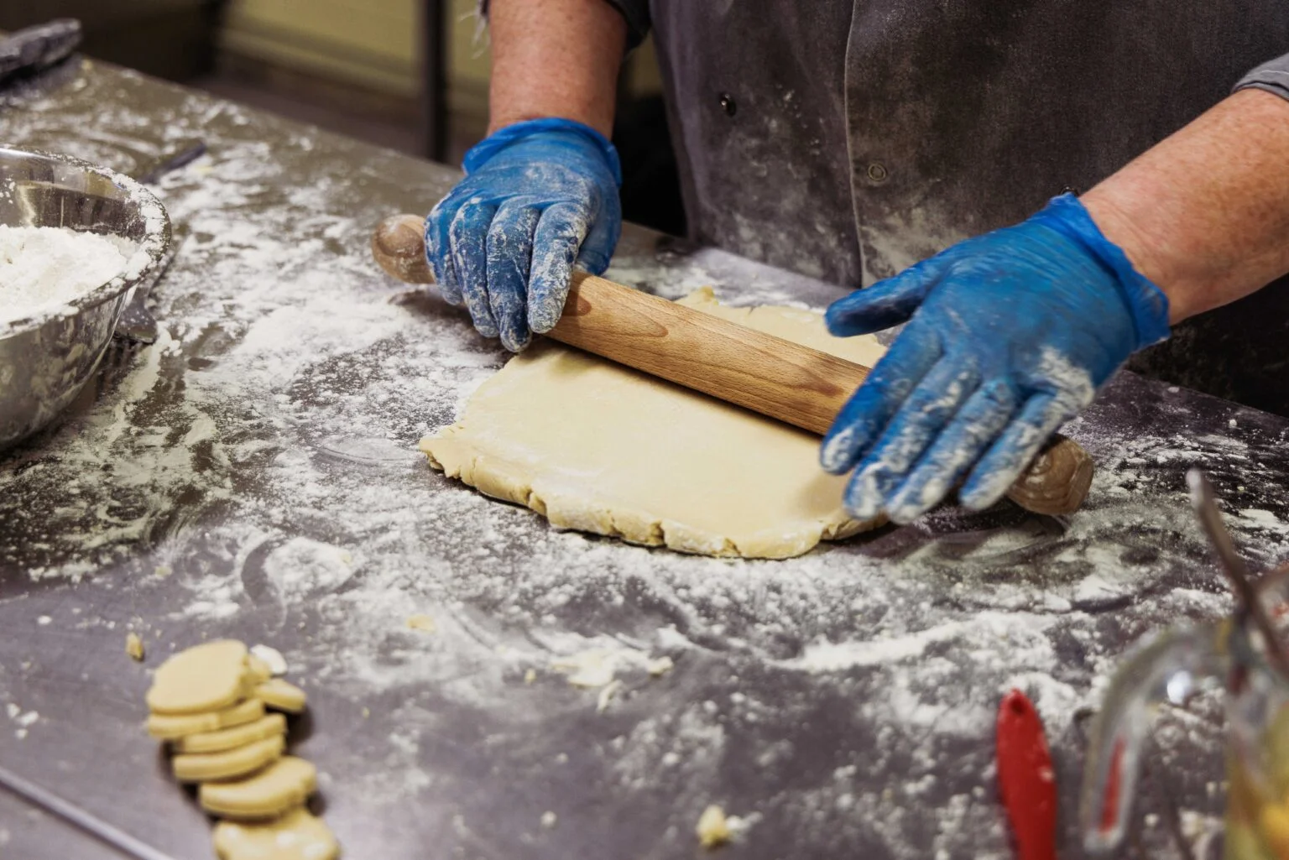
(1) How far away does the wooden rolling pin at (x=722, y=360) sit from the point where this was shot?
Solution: 903 millimetres.
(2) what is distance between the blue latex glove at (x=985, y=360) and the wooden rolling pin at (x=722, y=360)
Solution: 152 millimetres.
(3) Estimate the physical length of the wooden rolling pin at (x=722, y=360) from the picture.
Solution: 405 millimetres.
